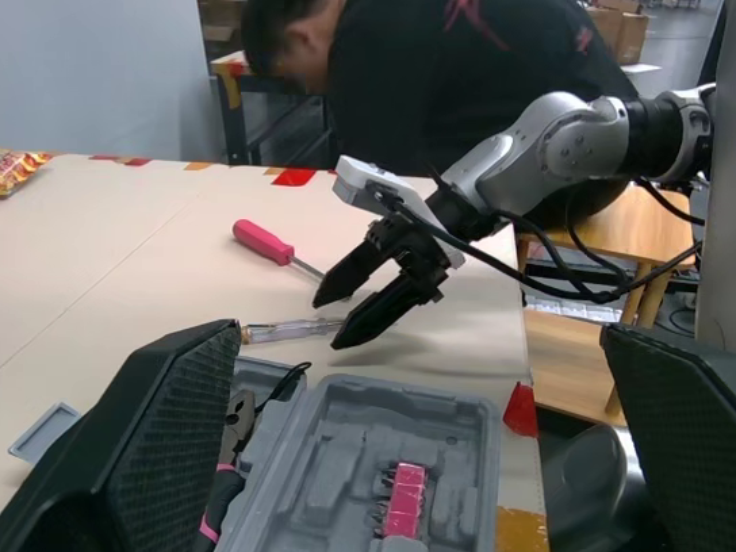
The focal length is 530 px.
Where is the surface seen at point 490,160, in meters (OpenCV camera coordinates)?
(0.089, -0.083, 0.381)

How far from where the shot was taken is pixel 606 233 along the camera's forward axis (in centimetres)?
102.4

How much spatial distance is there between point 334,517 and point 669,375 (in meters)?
0.243

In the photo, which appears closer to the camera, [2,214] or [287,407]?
[287,407]

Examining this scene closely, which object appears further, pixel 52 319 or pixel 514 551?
pixel 52 319

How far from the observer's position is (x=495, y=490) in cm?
29.5

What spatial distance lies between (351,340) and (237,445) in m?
0.115

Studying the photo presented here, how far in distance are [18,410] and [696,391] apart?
1.327 ft

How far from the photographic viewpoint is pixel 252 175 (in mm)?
745

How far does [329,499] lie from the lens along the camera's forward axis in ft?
0.947

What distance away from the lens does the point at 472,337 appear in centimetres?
43.2

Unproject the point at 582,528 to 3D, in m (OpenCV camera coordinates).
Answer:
(0.170, 0.200, 0.407)

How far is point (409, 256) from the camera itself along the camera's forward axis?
37.3 centimetres

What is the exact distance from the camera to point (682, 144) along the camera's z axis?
0.356 meters

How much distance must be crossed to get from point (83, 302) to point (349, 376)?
0.266 meters

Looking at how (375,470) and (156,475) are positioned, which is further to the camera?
(375,470)

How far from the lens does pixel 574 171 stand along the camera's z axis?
14.34 inches

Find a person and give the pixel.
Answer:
[452, 48]
